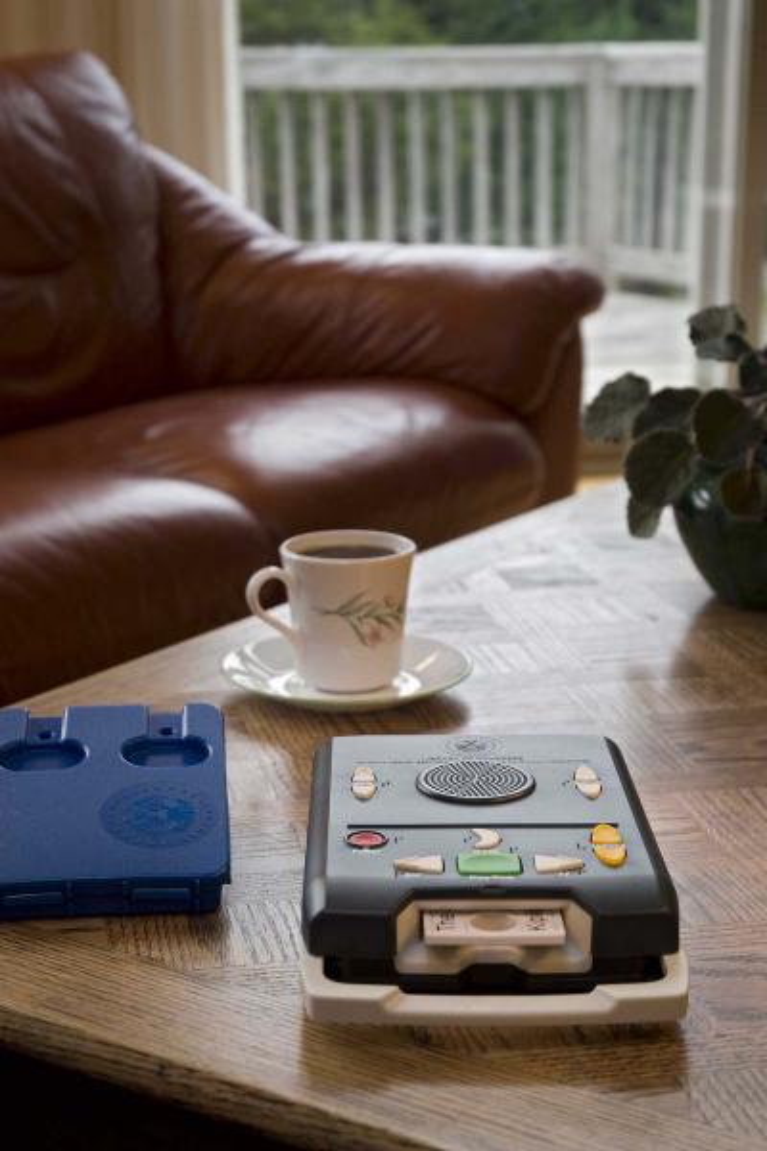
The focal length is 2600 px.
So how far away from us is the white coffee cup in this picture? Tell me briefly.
150 cm.
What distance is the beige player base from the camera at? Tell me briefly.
117 cm from the camera.
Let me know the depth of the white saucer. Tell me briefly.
152 cm from the camera.
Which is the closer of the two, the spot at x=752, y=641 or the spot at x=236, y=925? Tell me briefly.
The spot at x=236, y=925, it seems.
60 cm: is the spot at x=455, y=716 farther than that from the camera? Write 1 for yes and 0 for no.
1
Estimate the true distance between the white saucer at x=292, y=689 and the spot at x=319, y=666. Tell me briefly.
About 2 cm, straight-line.
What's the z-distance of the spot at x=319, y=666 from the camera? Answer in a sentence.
It's about 151 cm away.
